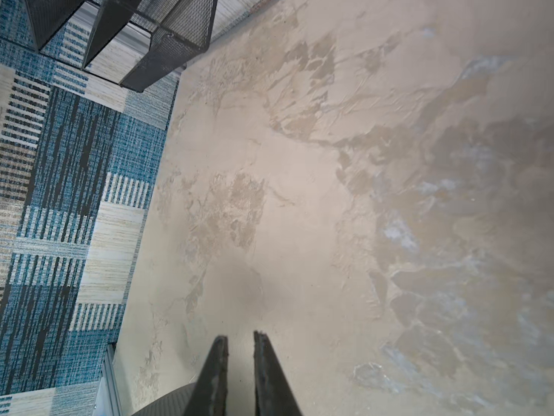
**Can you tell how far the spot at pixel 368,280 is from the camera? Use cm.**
18.8 cm

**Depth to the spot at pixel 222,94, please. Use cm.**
40.8 cm

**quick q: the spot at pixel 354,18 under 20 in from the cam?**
yes

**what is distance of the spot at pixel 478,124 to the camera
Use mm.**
163 mm

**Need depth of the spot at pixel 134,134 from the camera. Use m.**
0.610 m

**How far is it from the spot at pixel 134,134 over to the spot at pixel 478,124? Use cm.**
67.0 cm

